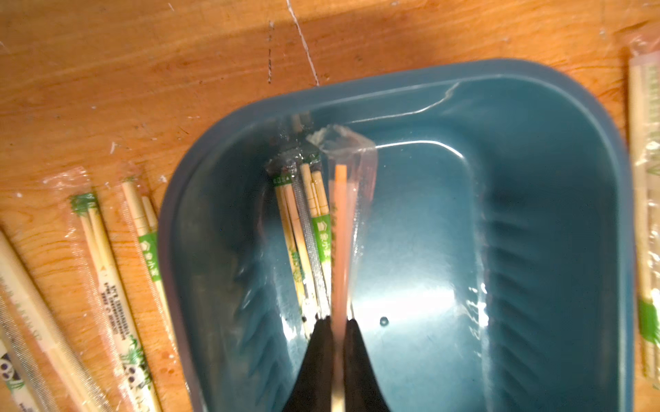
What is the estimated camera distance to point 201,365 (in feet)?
0.281

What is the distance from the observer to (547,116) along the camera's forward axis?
3.36 inches

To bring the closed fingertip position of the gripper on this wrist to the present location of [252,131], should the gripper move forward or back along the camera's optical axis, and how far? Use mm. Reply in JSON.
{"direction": "back", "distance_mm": 17}

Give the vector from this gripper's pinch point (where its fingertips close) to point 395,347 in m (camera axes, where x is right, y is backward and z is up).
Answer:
(0.041, -0.056, -0.041)

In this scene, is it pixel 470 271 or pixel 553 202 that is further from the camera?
pixel 470 271

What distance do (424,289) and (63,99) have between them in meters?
0.238

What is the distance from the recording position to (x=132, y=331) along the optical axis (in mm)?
150

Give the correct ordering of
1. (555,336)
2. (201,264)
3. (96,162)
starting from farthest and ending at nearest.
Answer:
(96,162) → (555,336) → (201,264)

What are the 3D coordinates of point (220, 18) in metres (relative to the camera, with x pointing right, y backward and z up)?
(-0.063, -0.128, 0.094)

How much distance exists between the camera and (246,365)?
0.111 metres

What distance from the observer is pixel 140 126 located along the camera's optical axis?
13.5 centimetres

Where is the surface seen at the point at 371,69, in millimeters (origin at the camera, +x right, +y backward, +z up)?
(22, -132, 69)

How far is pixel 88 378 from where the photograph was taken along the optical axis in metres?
0.155

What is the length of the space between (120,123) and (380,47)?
0.512ft

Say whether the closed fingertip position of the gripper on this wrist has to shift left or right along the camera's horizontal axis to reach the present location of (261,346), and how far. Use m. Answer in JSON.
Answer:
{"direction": "left", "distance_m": 0.040}

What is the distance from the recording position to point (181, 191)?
7.5 centimetres

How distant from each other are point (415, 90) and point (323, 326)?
0.270ft

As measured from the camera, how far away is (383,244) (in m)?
0.142

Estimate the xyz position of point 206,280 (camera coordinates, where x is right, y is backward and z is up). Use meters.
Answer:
(-0.051, -0.092, -0.030)

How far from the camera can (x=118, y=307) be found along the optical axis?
145mm

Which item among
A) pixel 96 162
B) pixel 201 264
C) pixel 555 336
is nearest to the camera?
pixel 201 264

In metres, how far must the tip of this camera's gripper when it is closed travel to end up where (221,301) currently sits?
0.050

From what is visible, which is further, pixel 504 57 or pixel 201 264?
pixel 504 57

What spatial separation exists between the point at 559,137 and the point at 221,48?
0.166 m

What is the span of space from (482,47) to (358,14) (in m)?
0.072

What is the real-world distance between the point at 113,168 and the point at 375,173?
15.7cm
